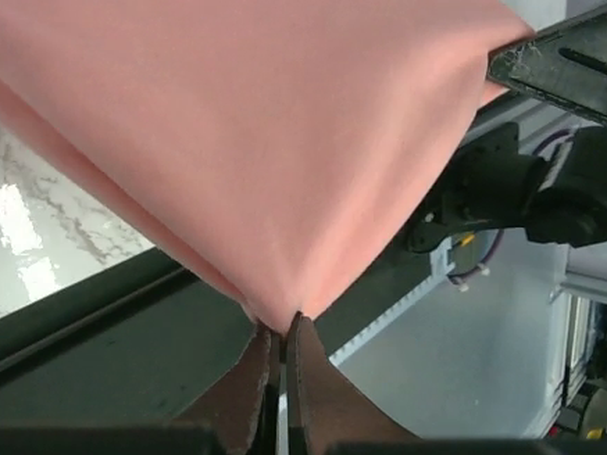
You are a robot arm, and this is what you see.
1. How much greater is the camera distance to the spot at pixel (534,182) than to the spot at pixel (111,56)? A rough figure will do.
0.28 m.
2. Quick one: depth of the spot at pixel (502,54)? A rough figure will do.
0.27 m.
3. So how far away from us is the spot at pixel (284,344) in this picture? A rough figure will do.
0.12 m.
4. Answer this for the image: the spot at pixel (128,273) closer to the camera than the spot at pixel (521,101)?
Yes.
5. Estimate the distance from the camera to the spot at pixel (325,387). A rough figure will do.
0.09 m.
